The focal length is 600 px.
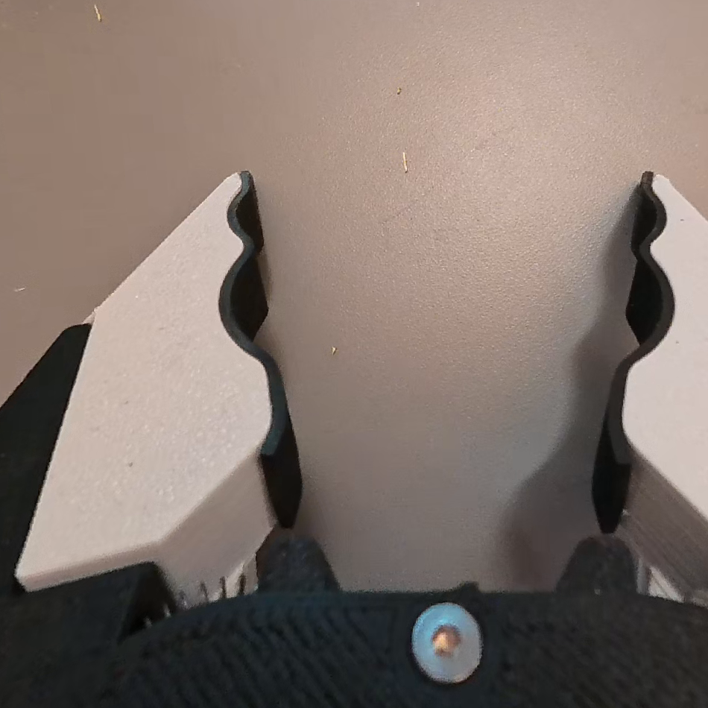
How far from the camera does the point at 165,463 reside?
0.250 ft

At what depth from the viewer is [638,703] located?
0.165 ft

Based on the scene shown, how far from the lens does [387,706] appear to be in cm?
5.3

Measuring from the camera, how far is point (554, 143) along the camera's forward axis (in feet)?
0.46

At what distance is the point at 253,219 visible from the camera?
0.420 ft

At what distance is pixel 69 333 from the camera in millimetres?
94
